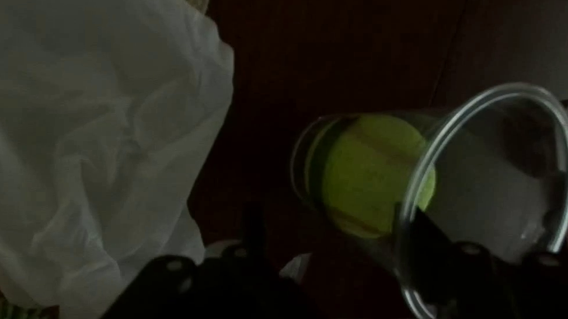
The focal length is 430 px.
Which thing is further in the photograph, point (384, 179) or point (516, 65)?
point (516, 65)

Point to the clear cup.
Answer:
(496, 174)

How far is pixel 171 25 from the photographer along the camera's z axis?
0.494 ft

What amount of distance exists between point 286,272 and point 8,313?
14.1cm

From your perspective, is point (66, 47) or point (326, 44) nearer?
point (66, 47)

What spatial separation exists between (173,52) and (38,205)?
7.0cm

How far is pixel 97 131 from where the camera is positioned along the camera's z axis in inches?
5.74

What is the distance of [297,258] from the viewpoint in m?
0.253

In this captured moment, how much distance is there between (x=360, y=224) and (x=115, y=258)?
9.5 centimetres

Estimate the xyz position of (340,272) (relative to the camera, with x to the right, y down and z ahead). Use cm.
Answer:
(3.5, 7.2, 27.4)

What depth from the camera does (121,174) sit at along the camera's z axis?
15.2cm

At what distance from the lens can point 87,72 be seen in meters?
0.142

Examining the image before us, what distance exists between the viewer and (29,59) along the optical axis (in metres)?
0.132

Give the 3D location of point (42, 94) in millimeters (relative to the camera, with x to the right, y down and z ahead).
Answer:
(-79, -21, 136)

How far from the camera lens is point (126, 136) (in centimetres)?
15.2

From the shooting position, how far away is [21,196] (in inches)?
5.17

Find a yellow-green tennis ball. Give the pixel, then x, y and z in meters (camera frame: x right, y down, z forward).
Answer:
(373, 174), at (0.034, 0.006, 0.166)

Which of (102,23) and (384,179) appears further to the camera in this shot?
(384,179)
